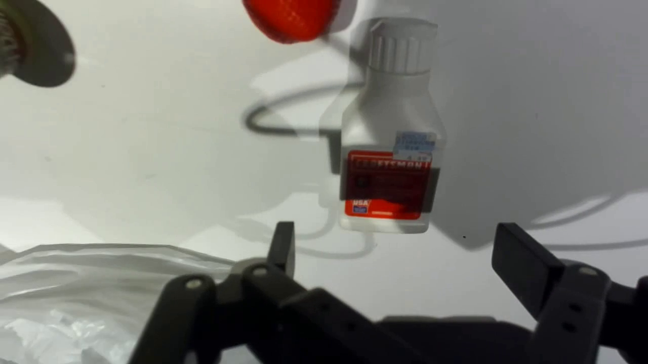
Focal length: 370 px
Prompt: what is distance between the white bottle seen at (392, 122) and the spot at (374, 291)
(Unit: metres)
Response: Roughly 0.17 metres.

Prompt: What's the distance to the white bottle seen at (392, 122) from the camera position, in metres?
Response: Roughly 0.19 metres.

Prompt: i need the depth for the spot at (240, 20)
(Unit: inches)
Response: Roughly 8 inches.

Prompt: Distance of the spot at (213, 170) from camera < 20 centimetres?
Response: No.

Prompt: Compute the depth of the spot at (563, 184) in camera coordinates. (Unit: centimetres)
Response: Roughly 24 centimetres.

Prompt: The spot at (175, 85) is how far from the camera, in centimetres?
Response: Roughly 22 centimetres.

